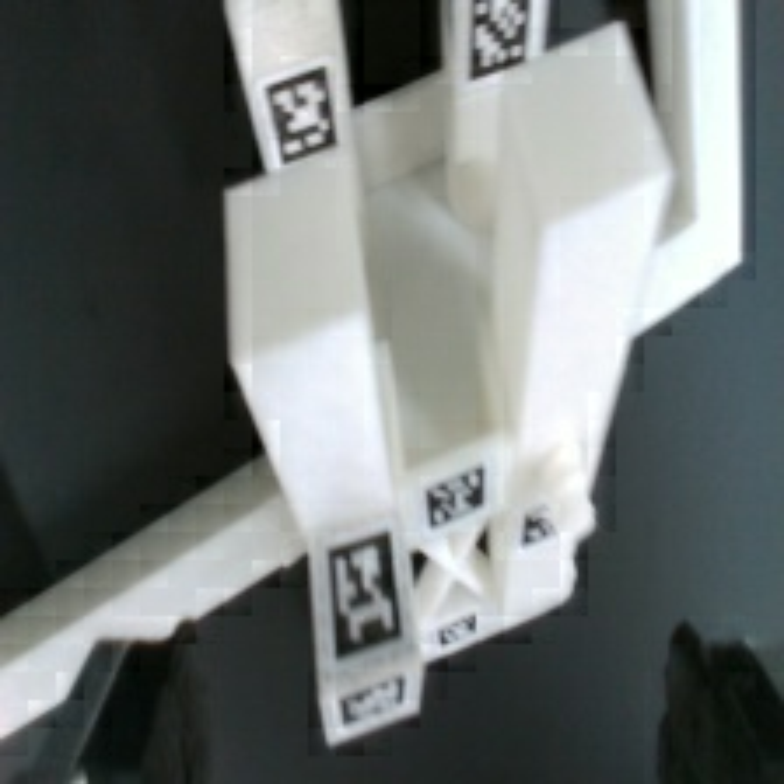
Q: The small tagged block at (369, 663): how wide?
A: approx. 29 mm
